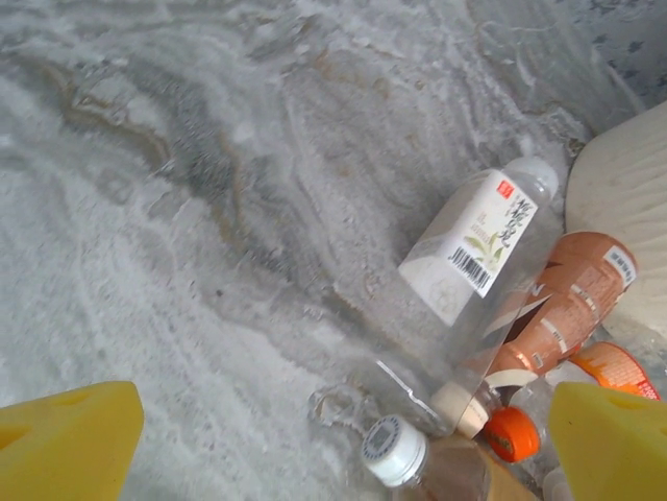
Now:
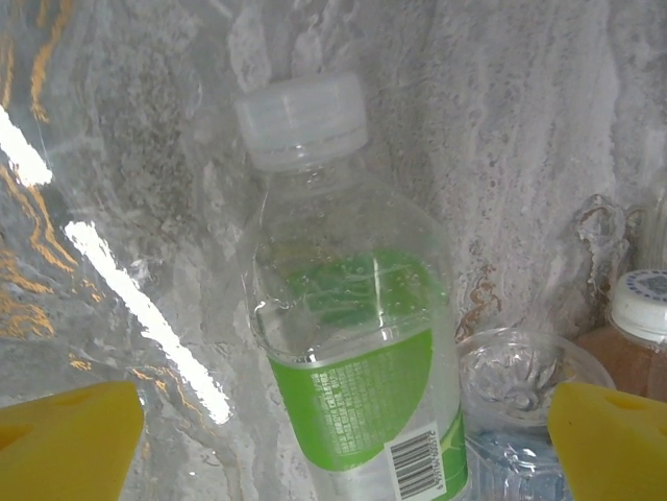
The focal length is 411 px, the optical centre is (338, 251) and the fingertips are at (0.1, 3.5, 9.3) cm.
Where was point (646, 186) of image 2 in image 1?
[345, 357]
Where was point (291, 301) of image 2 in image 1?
out of view
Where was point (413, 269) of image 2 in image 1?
out of view
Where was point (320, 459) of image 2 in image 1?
out of view
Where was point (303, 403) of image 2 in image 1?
out of view
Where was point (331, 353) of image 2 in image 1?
out of view
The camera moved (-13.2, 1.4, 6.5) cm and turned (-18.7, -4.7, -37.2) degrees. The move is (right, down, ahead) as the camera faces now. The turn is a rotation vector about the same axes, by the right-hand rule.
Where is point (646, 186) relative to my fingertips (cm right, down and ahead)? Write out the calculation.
Same point in image 1: (345, 357)
Lens distortion: small
With the camera's turn undone = (345, 357) rotated by (18.7, 4.7, 37.2) degrees = (354, 223)
Parallax in x = 354 − 646 = -292 px
Pixels from centre = 354 − 338 = 16 px
Depth = (focal length × move right − pixels from centre × move ahead) ÷ parallax = (411 × (-13.2) − 16 × 6.5) ÷ (-292) = (-5425.2 − 104) ÷ (-292) = -5529.2 ÷ (-292) = 18.9 cm
Right of the camera ≈ 14.4 cm
Down from the camera ≈ -3.0 cm
Offset = (right, down, depth) − fingertips = (14.4, -3.0, 18.9) − (0.1, 3.5, 9.3) = (14.3, -6.5, 9.6) cm
Between the fingers? no
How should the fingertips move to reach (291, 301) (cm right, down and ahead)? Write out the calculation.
Same point in image 1: out of view, so can't triangulate
Estimated depth ≈ 11.2 cm
Right of the camera = (x − centre x) × depth ÷ focal length = (291 − 338) × 11.2 ÷ 411 = -1.3 cm
Down from the camera = (y − centre y) × depth ÷ focal length = (301 − 251) × 11.2 ÷ 411 = 1.4 cm
Offset = (right, down, depth) − fingertips = (-1.3, 1.4, 11.2) − (0.1, 3.5, 9.3) = (-1.4, -2.1, 1.9) cm
Between the fingers? no
